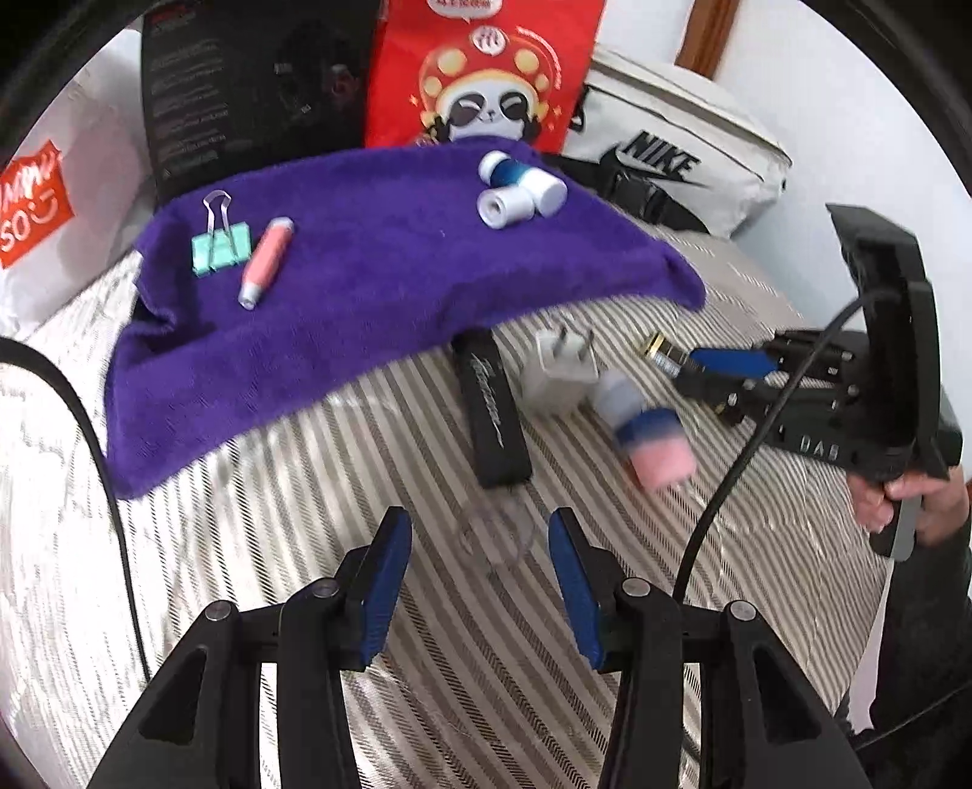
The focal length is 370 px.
width of the black tube seen at (x=492, y=407)?
It measures about 2.4 centimetres.
How far is the white Nike pouch seen at (x=675, y=158) to the black tube seen at (x=492, y=407)?
Looks like 40.7 centimetres.
In this picture, how far from the camera is the black tube seen at (x=492, y=407)?
Depth: 16.9 centimetres.
